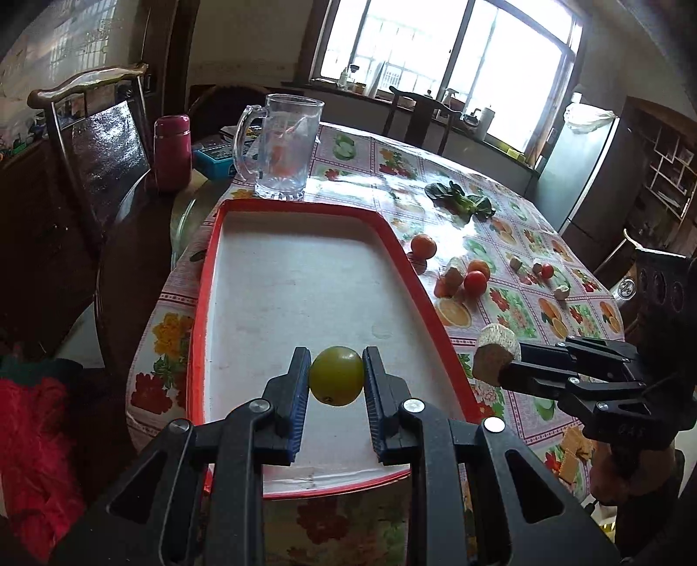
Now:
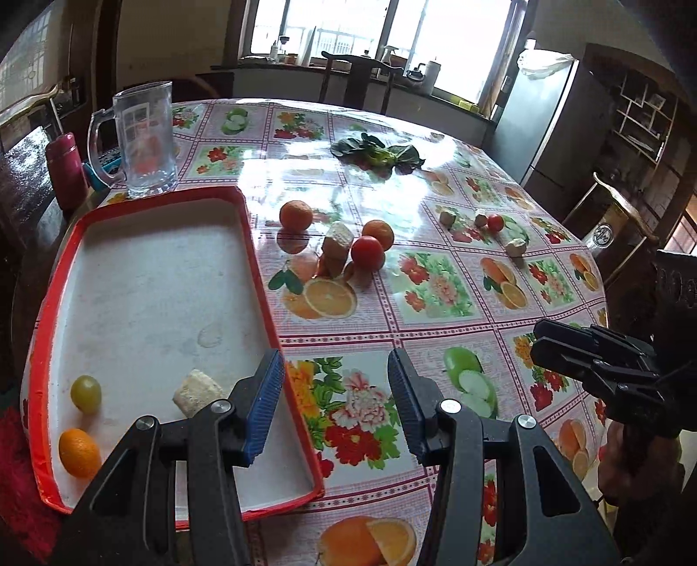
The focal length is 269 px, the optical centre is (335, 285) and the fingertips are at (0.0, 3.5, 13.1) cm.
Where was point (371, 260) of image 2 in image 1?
[479, 289]
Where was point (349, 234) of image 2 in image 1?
[463, 267]
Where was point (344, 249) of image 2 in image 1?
[462, 279]
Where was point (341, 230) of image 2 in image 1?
[460, 264]
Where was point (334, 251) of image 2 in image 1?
[455, 279]
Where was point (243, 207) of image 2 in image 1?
[389, 231]
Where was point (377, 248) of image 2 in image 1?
[484, 281]
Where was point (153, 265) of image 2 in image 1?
[307, 263]
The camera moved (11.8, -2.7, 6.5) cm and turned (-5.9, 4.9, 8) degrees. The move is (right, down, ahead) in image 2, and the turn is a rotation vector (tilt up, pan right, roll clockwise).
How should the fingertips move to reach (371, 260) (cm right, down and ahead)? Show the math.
Match in image 1: (479, 289)
Lens distortion: too large to triangulate
Depth: about 25.6 cm
Right of the camera = (x - centre x) * depth / focal length = (371 - 335) * 25.6 / 269 = 3.4 cm
Down from the camera = (y - centre y) * depth / focal length = (260 - 285) * 25.6 / 269 = -2.4 cm
From the fingertips = (right, down, depth) - fingertips = (3.4, -2.4, 25.6) - (0.0, 3.5, 13.1) = (3.4, -5.9, 12.5) cm
Between the fingers? no
